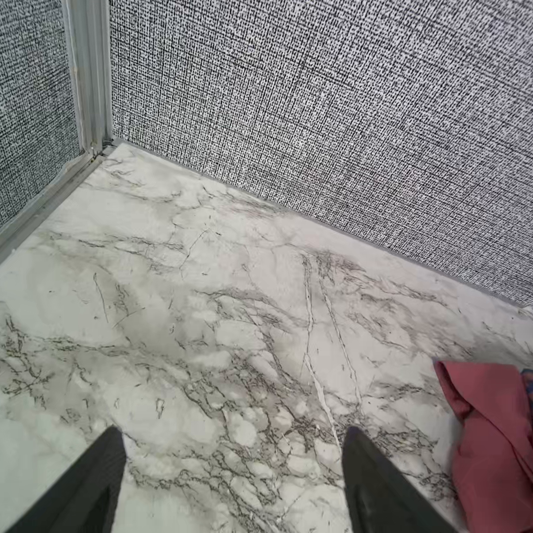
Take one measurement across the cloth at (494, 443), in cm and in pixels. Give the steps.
Physical size: about 8.1 cm
Edge pixels: (455, 451), (530, 437)
Apparent size = sqrt((530 - 455)^2 + (451 - 437)^2) = 76 px
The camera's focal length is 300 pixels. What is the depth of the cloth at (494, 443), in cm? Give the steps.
Distance from the camera = focal length * physical size / apparent size = 300 * 8.1 / 76 = 32.0 cm
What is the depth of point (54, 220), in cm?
36.2
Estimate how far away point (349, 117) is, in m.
0.43
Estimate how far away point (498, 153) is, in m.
0.42
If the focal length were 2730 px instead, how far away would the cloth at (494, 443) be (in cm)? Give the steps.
Distance from the camera = focal length * physical size / apparent size = 2730 * 8.1 / 76 = 291.0 cm
